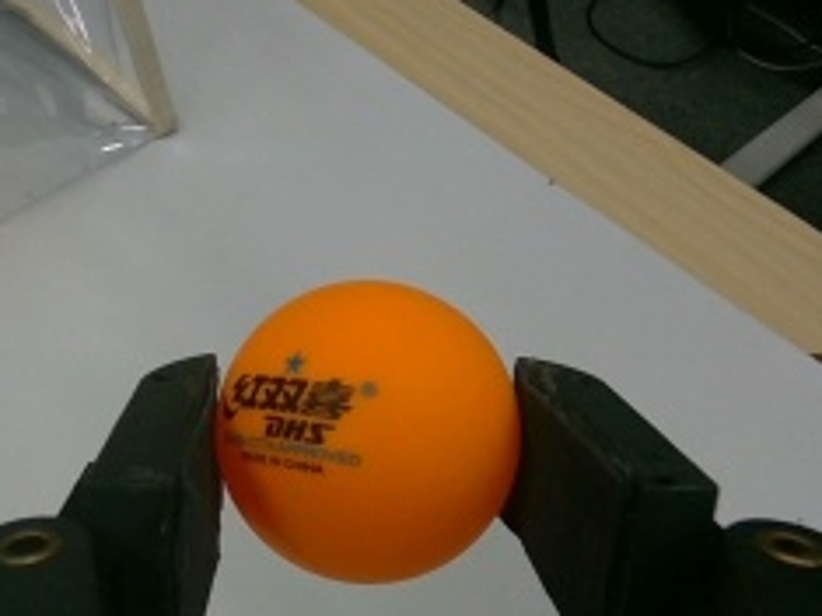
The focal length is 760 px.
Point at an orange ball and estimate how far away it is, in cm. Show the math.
Pixel: (369, 418)
Edges: (262, 539), (475, 326)
Apparent size = √((475 - 262)² + (539 - 326)²) = 301 px
Actual size ≈ 3.6 cm
Depth = focal length × actual size / apparent size = 760 × 3.6 / 301 = 9.1 cm
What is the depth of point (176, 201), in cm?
30.7
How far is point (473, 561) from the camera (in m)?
0.237
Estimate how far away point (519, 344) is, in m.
0.282
